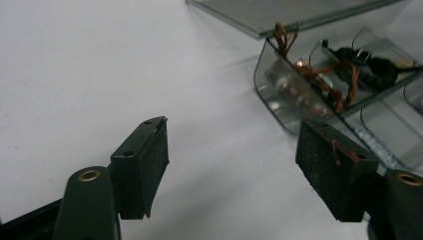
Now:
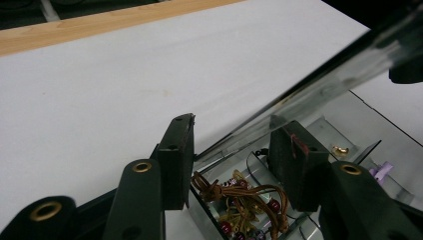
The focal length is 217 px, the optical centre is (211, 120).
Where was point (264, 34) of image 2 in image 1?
out of view
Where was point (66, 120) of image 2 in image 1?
[144, 13]
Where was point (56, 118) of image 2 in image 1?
[136, 10]
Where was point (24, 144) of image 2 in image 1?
[113, 25]
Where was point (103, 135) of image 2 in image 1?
[176, 27]
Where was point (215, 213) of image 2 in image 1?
[282, 86]
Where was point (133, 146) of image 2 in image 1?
[202, 38]
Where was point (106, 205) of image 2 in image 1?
on the gripper
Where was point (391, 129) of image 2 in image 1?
out of view
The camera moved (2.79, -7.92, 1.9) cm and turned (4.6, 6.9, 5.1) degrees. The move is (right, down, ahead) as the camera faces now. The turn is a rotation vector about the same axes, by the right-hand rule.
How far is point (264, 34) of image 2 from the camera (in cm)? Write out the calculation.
Match in image 1: out of view, so can't triangulate
Estimated depth ~ 33.0 cm
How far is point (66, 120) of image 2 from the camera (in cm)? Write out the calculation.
Match in image 1: (144, 13)
Lens distortion: small
Without the rotation = (144, 13) rotated by (-4.6, -6.9, -5.1) degrees = (108, 37)
Shift in y = 37 - 120 = -83 px
Pixels from centre = 37 - 120 = -83 px
Depth = (focal length * move down - pixels from centre * move ahead) / shift = (217 * (-7.92) - (-83) * 1.9) / (-83) = (-1718.64 - (-157.7)) / (-83) = -1560.94 / (-83) = 18.8 cm
